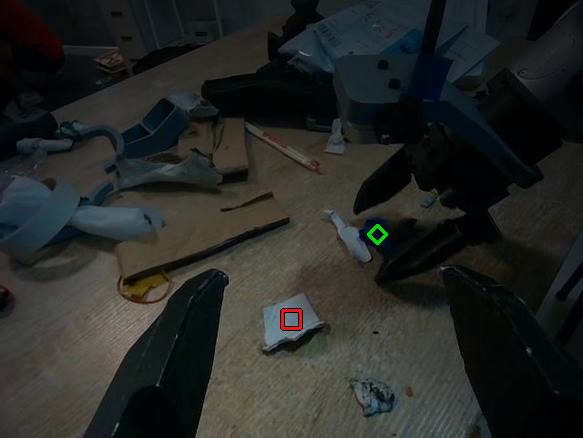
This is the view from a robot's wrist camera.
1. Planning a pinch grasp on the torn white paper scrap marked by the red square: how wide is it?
approximately 3.7 centimeters
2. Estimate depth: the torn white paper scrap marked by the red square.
approximately 25.1 centimeters
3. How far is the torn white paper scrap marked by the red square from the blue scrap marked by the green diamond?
approximately 9.5 centimeters
